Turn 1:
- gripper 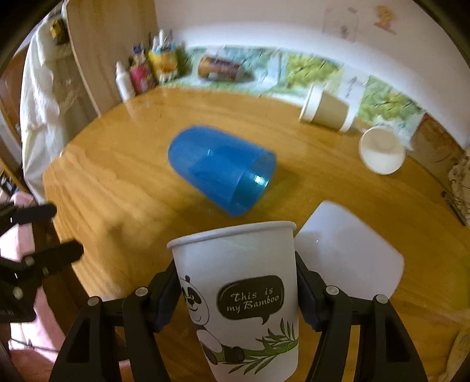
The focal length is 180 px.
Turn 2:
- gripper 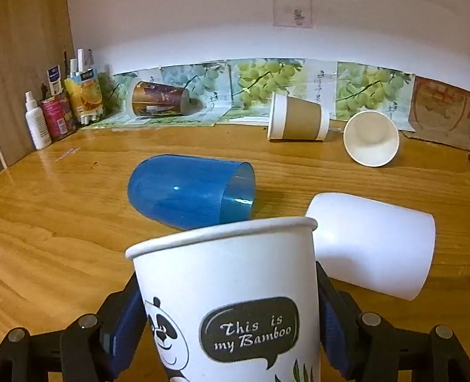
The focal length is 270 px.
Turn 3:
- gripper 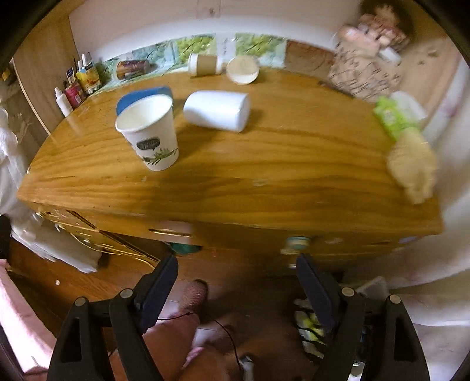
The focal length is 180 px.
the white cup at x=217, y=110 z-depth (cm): 22.5
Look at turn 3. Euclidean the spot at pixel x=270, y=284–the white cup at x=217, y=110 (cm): 81.8
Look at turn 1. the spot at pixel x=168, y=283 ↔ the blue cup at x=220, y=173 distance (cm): 9.5
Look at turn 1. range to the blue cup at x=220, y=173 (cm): 14.6
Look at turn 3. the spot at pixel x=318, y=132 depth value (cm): 27.4
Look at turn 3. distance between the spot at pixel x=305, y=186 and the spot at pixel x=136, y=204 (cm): 21.8
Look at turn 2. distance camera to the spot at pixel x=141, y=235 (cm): 23.4
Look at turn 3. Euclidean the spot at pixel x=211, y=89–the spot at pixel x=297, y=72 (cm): 27.6
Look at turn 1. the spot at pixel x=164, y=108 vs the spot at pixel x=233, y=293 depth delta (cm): 26.2
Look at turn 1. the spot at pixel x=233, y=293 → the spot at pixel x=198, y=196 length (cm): 14.7
